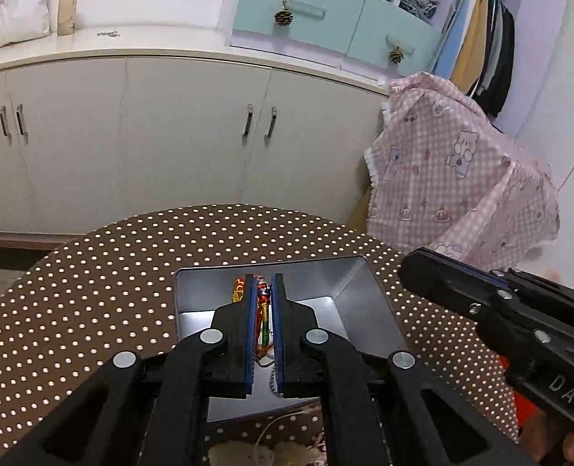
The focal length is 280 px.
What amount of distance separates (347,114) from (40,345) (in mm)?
889

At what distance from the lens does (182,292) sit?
0.178 m

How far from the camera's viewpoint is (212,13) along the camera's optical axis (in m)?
0.792

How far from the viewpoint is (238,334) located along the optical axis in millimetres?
84

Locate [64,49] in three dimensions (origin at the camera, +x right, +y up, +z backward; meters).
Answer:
(-0.562, 0.463, -0.428)

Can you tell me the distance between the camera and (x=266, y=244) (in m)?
0.282

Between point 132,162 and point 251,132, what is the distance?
1.195 ft

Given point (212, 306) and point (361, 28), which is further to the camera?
point (361, 28)

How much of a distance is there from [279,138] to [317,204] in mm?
351

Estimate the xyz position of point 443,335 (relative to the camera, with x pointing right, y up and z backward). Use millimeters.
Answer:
(176, -117, -264)

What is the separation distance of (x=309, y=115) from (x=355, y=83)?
17.2cm

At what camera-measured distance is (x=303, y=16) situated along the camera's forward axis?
61.5 centimetres

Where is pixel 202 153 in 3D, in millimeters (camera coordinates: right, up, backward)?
(-245, 231, -765)

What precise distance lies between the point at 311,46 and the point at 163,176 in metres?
0.602

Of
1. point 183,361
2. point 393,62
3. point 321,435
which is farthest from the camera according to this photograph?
point 393,62

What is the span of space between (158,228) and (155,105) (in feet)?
1.731

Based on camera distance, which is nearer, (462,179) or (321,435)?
(321,435)

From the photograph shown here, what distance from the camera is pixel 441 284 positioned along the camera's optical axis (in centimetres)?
10.1

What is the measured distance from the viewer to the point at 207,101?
65.2 centimetres

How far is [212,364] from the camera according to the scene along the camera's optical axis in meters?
0.072

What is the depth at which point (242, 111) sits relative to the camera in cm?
70.5

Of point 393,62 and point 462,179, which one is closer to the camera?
point 462,179

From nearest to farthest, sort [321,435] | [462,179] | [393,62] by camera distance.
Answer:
[321,435] → [462,179] → [393,62]
